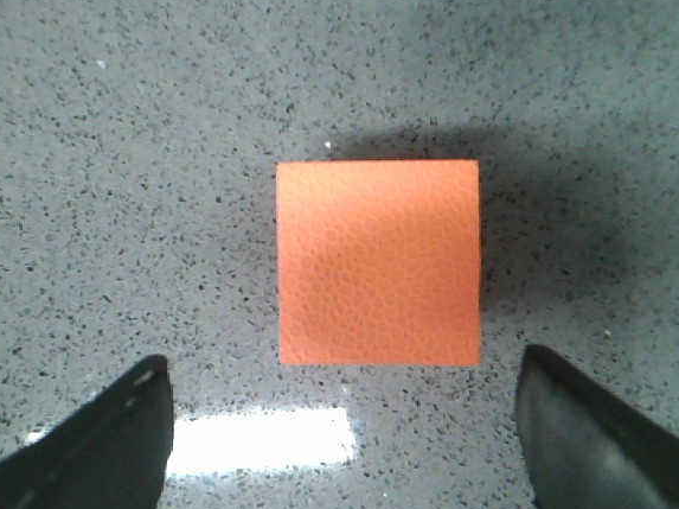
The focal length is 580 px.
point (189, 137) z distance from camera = 9 inches
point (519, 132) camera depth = 9 inches
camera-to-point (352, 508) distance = 9 inches
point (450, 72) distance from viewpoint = 9 inches
